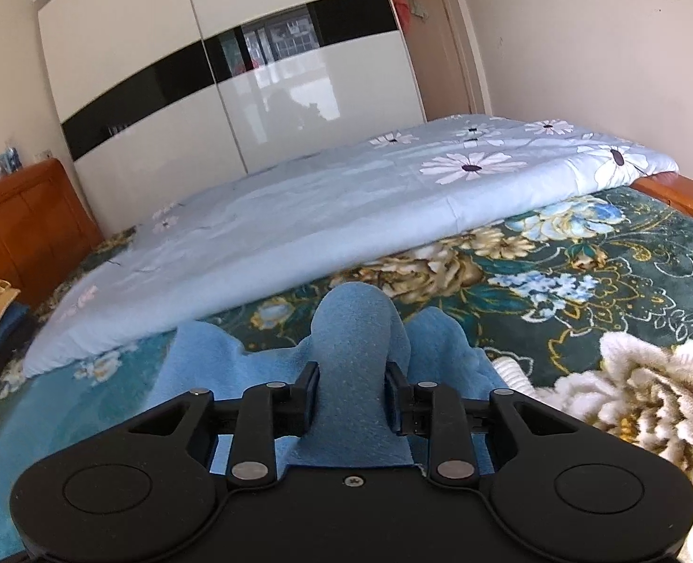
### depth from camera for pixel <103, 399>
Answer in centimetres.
around 44.0 cm

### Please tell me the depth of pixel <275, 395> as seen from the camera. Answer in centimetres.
around 9.2 cm

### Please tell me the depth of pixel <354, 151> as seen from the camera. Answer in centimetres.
around 118.1 cm

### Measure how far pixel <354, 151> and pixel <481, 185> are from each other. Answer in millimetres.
around 742 mm

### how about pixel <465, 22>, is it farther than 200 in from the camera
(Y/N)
N

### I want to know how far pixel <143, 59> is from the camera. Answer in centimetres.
around 143.6 cm

